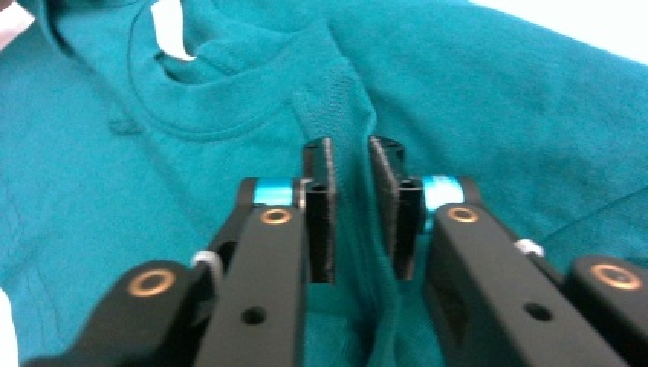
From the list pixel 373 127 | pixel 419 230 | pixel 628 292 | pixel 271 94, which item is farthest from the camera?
pixel 271 94

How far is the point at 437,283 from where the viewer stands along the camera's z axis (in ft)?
0.238

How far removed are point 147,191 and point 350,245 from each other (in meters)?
0.099

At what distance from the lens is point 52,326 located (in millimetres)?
143

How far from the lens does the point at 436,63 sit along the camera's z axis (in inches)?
4.17

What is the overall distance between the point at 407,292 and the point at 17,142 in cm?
23.9

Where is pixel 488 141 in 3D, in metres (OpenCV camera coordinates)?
(0.048, -0.012, 0.096)

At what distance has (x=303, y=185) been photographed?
0.087m

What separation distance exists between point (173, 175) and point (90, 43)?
0.359 feet

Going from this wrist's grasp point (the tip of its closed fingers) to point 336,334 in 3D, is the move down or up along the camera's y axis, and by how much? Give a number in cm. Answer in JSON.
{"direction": "down", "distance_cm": 4.1}

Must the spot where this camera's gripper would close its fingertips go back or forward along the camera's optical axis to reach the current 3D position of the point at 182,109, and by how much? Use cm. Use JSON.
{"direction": "forward", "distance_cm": 3.3}

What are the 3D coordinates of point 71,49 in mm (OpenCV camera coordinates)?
(-158, -83, 206)

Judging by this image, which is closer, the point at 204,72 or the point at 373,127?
the point at 373,127

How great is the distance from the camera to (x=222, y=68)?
145 millimetres

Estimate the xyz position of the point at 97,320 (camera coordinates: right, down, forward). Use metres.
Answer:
(-0.034, 0.021, 0.050)

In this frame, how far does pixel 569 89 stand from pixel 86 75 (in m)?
0.244

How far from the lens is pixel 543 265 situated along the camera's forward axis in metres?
0.065

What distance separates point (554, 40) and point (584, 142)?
1.40 inches

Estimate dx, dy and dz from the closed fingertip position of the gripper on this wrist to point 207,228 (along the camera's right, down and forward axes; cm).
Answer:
(-5.3, 1.1, 1.4)

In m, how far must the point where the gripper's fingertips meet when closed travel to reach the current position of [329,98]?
0.037

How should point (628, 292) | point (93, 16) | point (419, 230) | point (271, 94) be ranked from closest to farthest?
point (628, 292), point (419, 230), point (271, 94), point (93, 16)

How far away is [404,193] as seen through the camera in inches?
3.23

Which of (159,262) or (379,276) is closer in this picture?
(159,262)

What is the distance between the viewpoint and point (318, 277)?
0.294 feet

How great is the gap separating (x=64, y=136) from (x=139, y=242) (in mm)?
101

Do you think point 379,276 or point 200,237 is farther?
point 200,237

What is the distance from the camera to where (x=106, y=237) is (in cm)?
14.6
